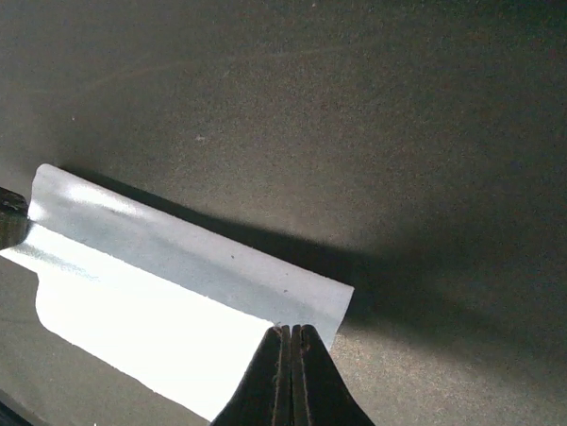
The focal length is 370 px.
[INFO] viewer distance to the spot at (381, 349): 119 mm
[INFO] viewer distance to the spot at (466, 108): 102 mm
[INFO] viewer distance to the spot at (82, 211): 145 mm
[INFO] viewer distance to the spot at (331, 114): 115 mm
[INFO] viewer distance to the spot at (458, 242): 107 mm
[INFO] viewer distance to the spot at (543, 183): 98 mm
